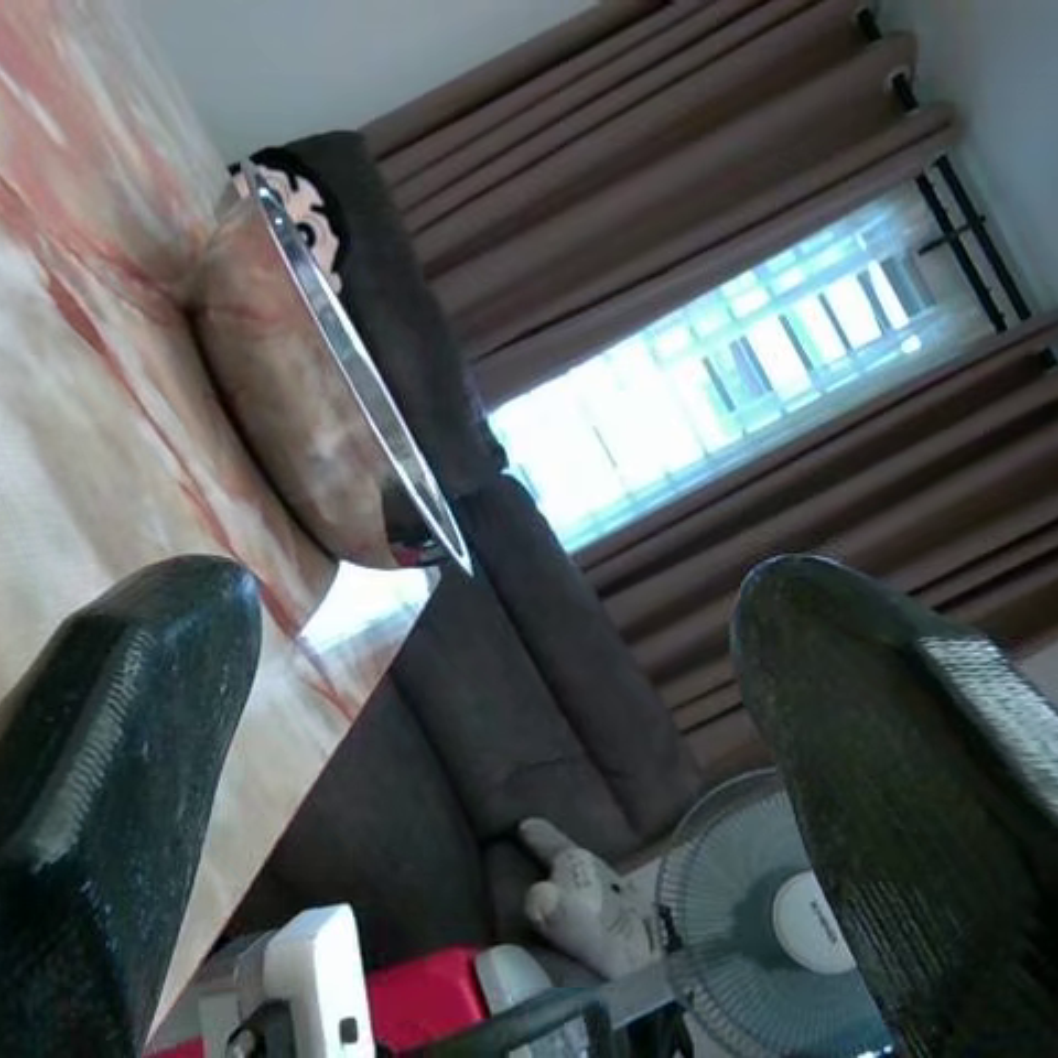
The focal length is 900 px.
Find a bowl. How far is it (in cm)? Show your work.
Pixel: (303, 391)
Endpoints: (213, 236), (404, 566)
Size in the image = sqrt((404 - 213)**2 + (566 - 236)**2) = 381 px
Real size ~ 13.9 cm
Distance from the camera = focal length * real size / size in the image = 900 * 13.9 / 381 = 32.8 cm
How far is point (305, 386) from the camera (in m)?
0.303
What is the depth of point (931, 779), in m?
0.066
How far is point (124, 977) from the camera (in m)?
0.070
